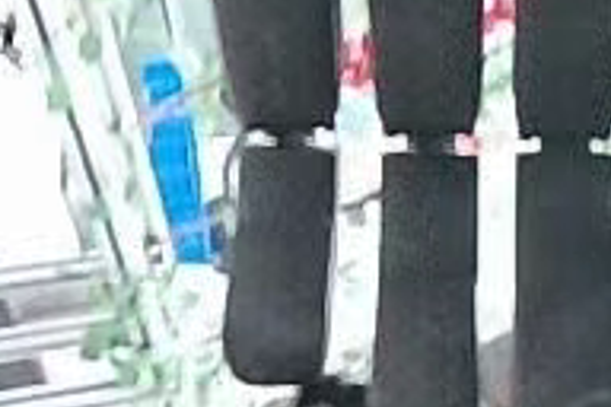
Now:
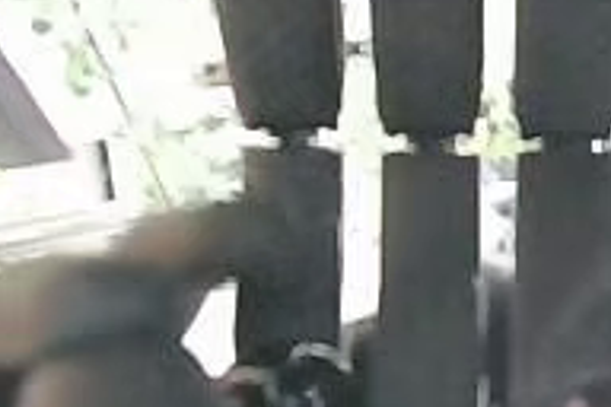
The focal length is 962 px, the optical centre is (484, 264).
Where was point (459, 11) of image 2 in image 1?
on the gripper
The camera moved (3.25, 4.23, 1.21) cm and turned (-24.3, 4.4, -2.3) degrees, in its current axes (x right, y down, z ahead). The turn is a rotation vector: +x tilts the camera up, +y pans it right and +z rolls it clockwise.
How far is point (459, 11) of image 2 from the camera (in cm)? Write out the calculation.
In image 1: it moves with the camera, so can't triangulate
Estimated depth ~ 11.0 cm
